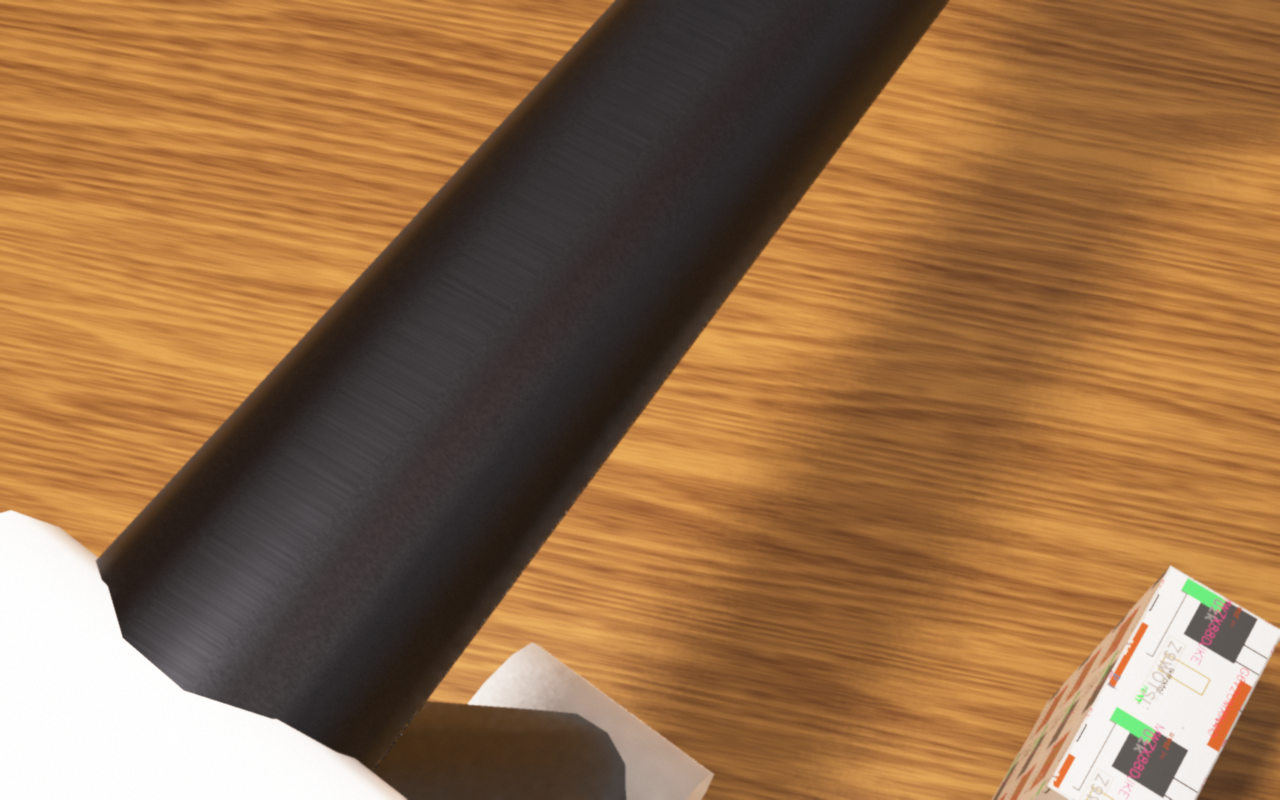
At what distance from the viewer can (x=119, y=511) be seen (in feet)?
2.522

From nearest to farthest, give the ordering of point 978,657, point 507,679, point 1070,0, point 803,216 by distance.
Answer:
point 507,679 < point 978,657 < point 803,216 < point 1070,0

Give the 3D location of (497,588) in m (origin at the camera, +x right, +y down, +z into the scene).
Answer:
(-0.021, 0.028, 0.256)

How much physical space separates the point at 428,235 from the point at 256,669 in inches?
3.05

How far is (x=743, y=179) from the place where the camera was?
0.948ft

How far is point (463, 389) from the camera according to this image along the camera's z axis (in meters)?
0.250

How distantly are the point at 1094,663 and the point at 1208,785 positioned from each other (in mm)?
136

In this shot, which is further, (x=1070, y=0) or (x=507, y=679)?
(x=1070, y=0)

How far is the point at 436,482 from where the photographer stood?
244mm

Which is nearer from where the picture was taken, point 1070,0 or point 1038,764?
point 1038,764

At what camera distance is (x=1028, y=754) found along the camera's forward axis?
0.674 metres

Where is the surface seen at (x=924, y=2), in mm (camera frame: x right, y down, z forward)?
(54, -76, 330)

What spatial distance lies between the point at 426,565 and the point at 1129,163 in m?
0.678

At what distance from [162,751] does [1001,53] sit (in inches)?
29.12

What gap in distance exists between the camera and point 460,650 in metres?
0.252

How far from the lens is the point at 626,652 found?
74.4 cm

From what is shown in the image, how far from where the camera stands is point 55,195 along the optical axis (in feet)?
2.738

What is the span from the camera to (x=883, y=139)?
0.852 meters

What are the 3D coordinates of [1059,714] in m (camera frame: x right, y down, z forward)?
(0.157, 0.118, 0.646)

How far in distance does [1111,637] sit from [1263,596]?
168 mm

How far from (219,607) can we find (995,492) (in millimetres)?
591

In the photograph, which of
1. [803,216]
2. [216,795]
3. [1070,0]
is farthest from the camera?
[1070,0]
